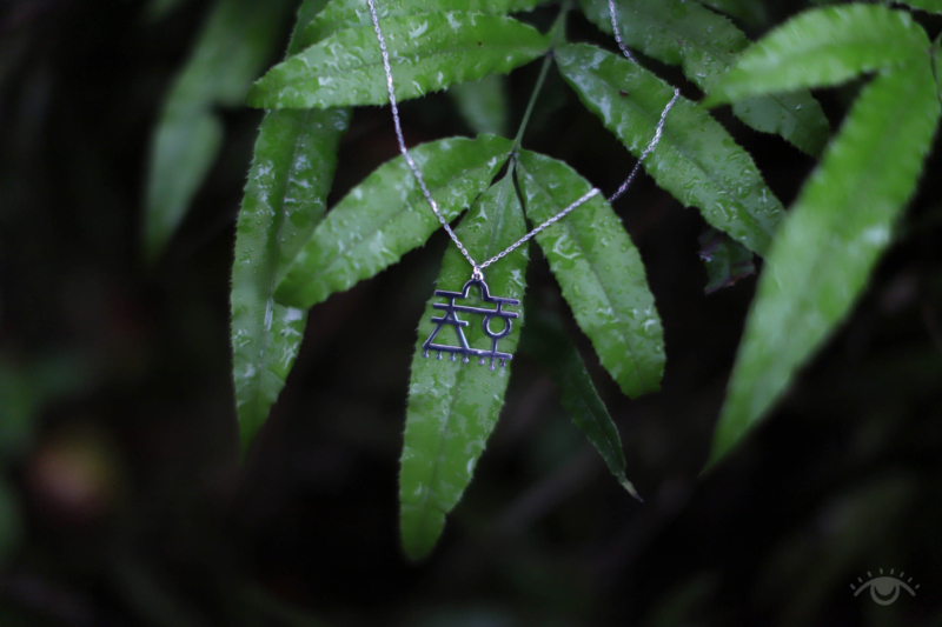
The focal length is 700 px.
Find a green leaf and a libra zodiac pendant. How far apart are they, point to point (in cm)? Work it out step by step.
Green leaf: at (456, 382), depth ≈ 15.1 cm
Libra zodiac pendant: at (463, 324), depth ≈ 15.3 cm
Offset in the image plane ≈ 1.3 cm
Depth offset = 15.3 − 15.1 = 0.2 cm
Straight-line distance = √(offset in the image plane² + depth offset²) = √(1.3² + 0.2²) = 1.3 cm
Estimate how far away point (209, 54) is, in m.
0.227
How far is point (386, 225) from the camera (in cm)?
14.6
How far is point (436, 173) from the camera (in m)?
0.152
